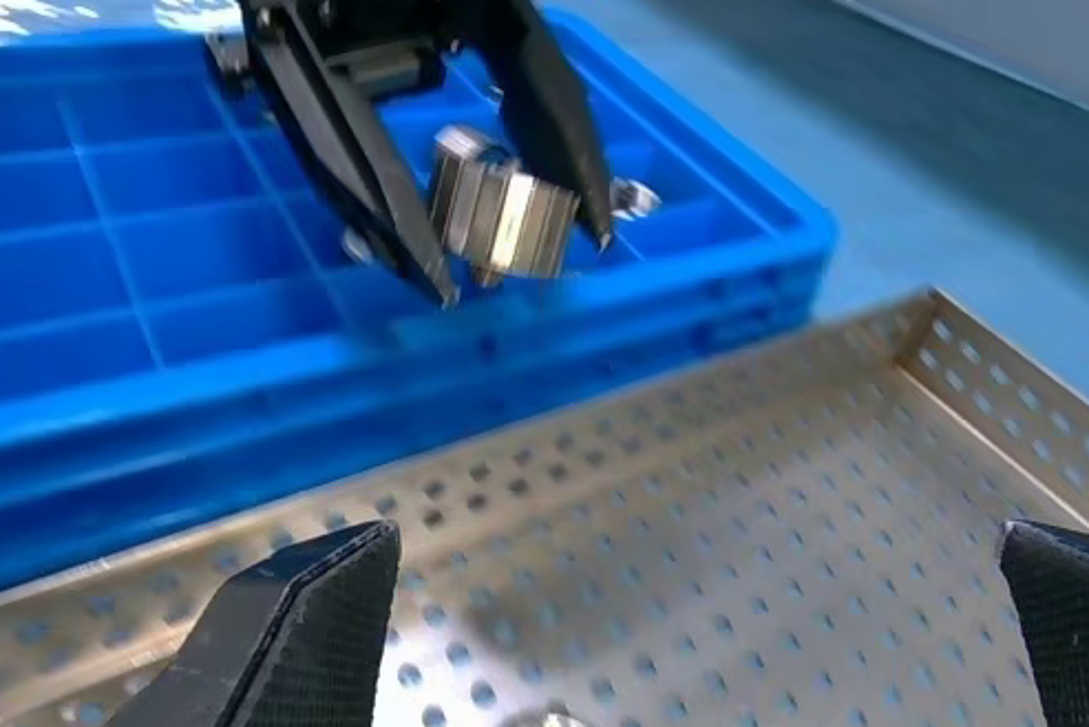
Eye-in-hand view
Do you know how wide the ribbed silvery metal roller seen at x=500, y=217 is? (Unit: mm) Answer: 26 millimetres
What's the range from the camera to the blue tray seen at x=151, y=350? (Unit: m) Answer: 0.271 metres
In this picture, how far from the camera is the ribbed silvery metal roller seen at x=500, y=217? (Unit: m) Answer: 0.215 metres
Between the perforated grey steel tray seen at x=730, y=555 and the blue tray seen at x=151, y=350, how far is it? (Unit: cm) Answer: 19.5 centimetres
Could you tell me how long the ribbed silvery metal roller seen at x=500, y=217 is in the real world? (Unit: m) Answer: 0.038 metres
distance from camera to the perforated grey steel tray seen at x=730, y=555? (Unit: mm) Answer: 286 millimetres
